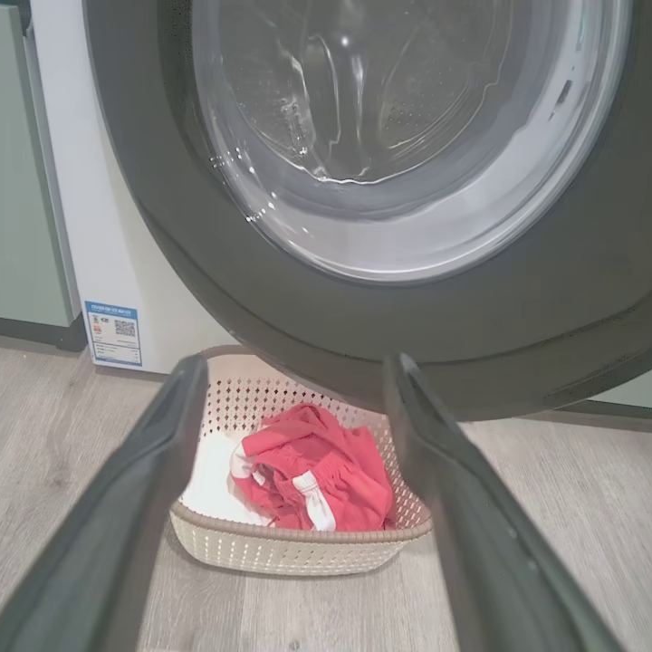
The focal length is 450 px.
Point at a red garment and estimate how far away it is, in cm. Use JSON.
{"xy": [282, 481], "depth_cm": 47.9}
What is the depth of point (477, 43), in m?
0.391
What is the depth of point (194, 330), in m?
0.603
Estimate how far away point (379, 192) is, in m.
0.494
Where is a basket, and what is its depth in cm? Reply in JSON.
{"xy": [254, 392], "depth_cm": 59.7}
